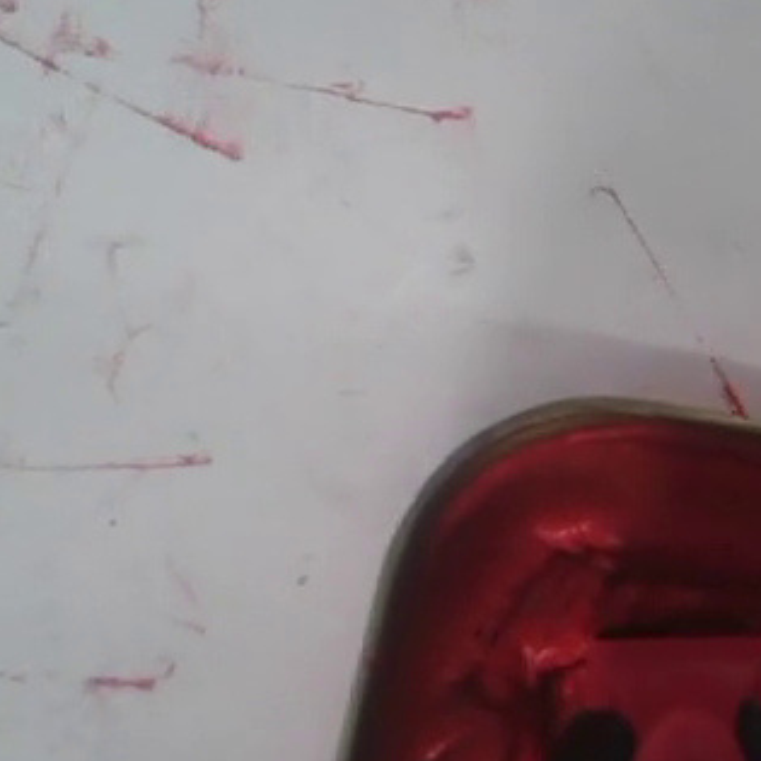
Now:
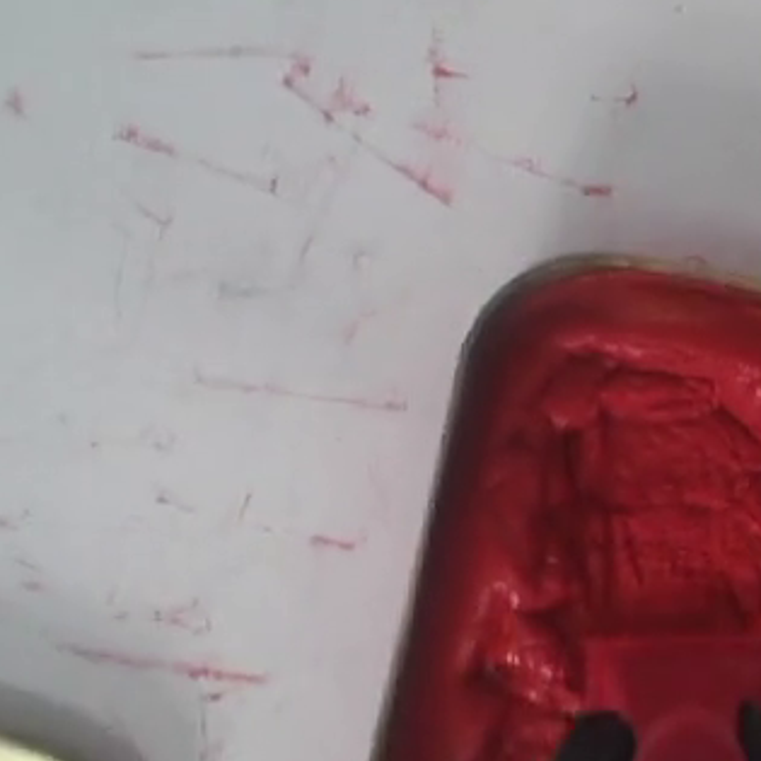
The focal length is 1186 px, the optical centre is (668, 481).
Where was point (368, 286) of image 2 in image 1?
[134, 292]
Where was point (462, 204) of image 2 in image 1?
[260, 157]
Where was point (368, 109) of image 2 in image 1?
[106, 48]
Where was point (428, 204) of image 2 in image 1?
[210, 164]
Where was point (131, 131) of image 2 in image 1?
out of view
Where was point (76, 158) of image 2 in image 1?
out of view
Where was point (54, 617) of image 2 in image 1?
out of view
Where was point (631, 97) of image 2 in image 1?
out of view
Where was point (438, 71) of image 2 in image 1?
out of view
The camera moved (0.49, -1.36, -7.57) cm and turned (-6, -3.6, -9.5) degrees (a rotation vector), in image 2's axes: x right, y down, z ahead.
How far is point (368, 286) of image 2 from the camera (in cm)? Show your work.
Same point in image 1: (134, 292)
Lens distortion: small
With the camera's turn undone = (134, 292) rotated by (6, 3.6, 9.5) degrees = (257, 89)
Shift in y = 89 − 286 = -197 px
Pixels from centre = 89 − 481 = -392 px
Depth = (focal length × move down − pixels from centre × move ahead) ÷ shift = (1186 × (-1.36) − (-392) × (-7.57)) ÷ (-197) = (-1612.96 − 2967.44) ÷ (-197) = -4580.4 ÷ (-197) = 23.3 cm
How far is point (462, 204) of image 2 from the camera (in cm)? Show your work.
Same point in image 1: (260, 157)
Lens distortion: small
With the camera's turn undone = (260, 157) rotated by (6, 3.6, 9.5) degrees = (398, -32)
Shift in y = -32 − 204 = -236 px
Pixels from centre = -32 − 481 = -513 px
Depth = (focal length × move down − pixels from centre × move ahead) ÷ shift = (1186 × (-1.36) − (-513) × (-7.57)) ÷ (-236) = (-1612.96 − 3883.41) ÷ (-236) = -5496.37 ÷ (-236) = 23.3 cm
